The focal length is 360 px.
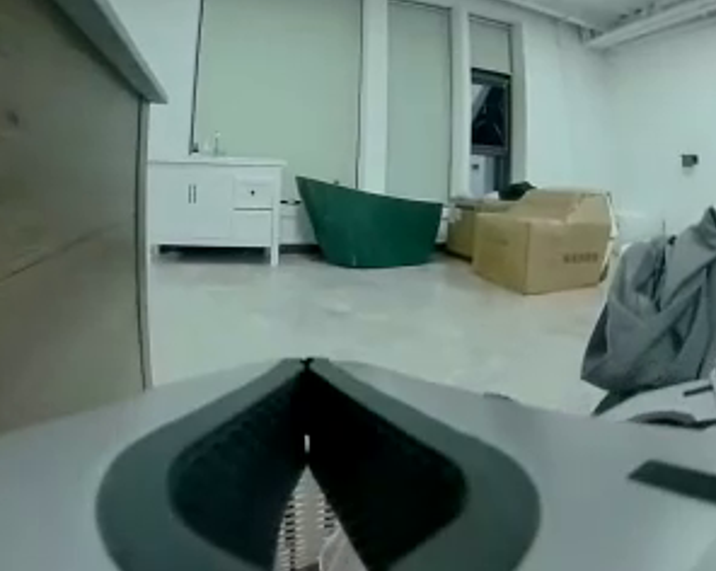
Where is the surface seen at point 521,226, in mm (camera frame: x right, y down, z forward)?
(1009, -328, 2189)

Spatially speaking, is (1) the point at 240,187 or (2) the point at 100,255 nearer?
(2) the point at 100,255

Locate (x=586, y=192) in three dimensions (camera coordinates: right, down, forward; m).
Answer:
(1.575, -0.553, 2.292)

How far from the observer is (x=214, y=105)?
2601 mm

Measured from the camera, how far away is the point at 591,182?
3992 mm

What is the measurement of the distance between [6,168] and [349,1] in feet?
11.941

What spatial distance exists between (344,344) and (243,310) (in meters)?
0.558

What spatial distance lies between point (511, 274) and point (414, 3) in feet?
9.010

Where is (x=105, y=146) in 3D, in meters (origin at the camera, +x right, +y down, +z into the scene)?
(-0.209, -0.106, 0.241)

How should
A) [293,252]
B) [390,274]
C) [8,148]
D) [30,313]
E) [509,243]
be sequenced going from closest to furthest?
[8,148], [30,313], [509,243], [390,274], [293,252]

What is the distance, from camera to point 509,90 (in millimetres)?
3571

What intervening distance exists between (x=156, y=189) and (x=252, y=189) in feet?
2.216

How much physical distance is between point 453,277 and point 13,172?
2624 mm

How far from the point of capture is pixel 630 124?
141.25 inches

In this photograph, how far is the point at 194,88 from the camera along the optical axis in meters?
2.482

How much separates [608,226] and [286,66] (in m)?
2.799

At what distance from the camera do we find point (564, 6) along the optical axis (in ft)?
10.030

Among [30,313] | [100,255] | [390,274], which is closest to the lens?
[30,313]

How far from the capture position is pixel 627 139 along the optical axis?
3.666 meters

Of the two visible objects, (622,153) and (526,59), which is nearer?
(526,59)

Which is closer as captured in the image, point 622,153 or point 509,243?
point 509,243

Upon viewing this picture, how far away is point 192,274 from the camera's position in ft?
7.258

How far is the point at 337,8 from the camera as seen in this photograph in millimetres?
2693
